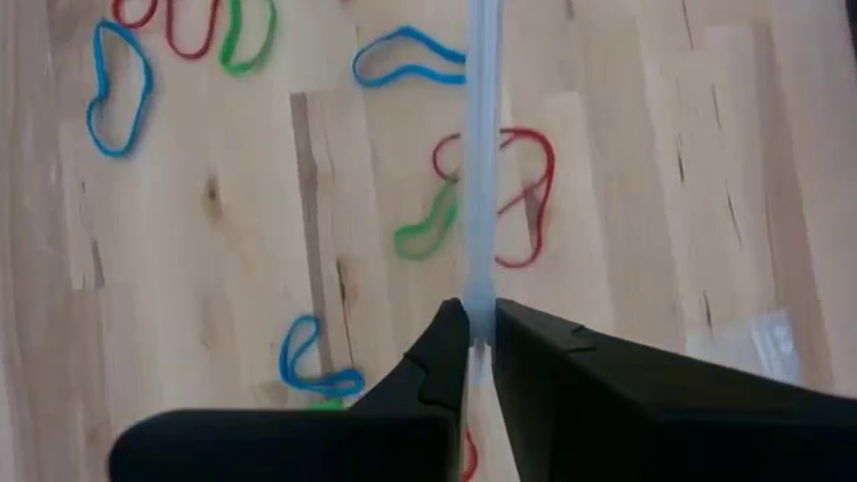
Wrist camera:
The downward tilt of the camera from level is 86 deg.
